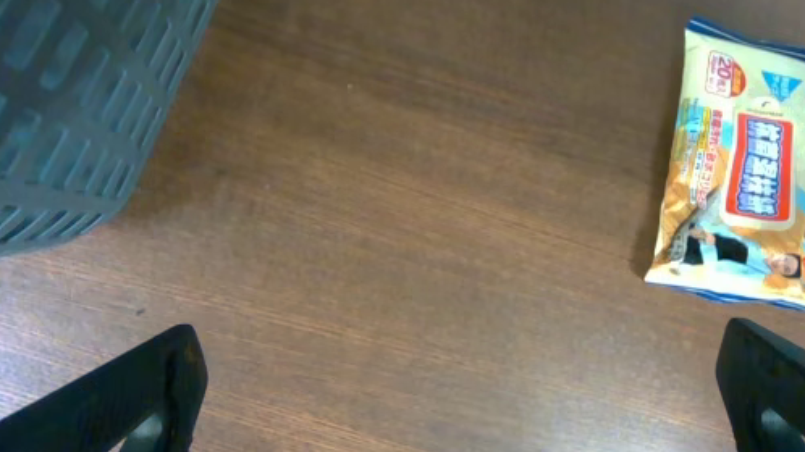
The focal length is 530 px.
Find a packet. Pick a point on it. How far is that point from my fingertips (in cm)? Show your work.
Where the fingertips would meet: at (459, 351), depth ≈ 9.5 cm
Packet: at (734, 255), depth ≈ 38.1 cm
Forward = object depth - fingertip depth = 38.1 - 9.5 = 28.6 cm
Right of the fingertips ≈ 19.8 cm
Down from the fingertips ≈ 3.2 cm
Total distance = √(forward² + right² + down²) = √(28.6² + 19.8² + 3.2²) = 34.9 cm
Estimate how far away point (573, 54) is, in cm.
42.4
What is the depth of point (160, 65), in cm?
27.7
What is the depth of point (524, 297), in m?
0.377
